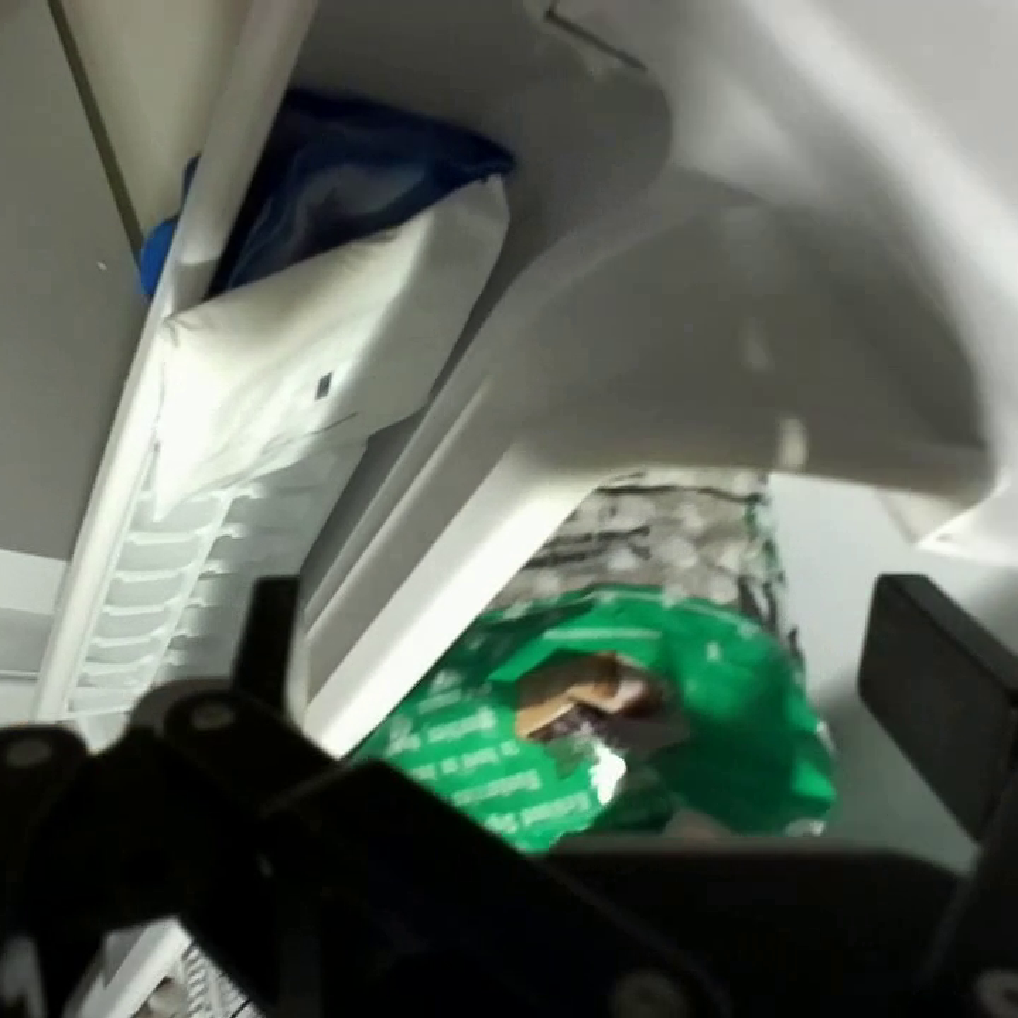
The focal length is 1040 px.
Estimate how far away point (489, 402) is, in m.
0.227
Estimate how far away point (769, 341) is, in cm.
21.2
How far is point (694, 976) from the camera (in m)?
0.071
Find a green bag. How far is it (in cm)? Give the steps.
Location: (607, 716)
Edge pixels: (375, 731), (806, 701)
Apparent size = √((806 - 375)² + (731 - 701)²) = 432 px
Actual size ≈ 11.3 cm
Depth = focal length · actual size / apparent size = 1040 · 11.3 / 432 = 27.2 cm
